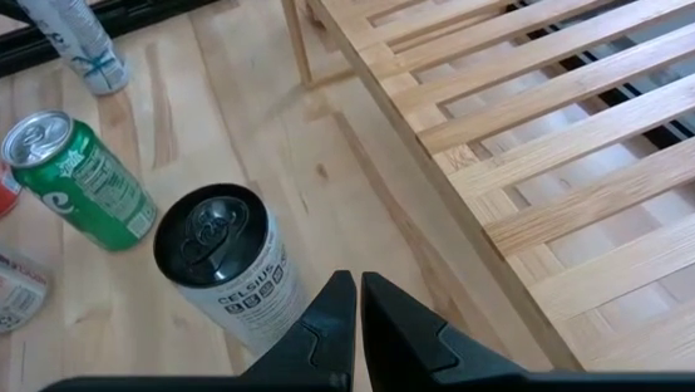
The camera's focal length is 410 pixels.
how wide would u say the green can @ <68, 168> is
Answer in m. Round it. 0.06 metres
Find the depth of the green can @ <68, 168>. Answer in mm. 292 millimetres
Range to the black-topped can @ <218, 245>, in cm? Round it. 18 centimetres
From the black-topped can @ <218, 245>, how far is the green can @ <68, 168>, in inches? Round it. 7 inches
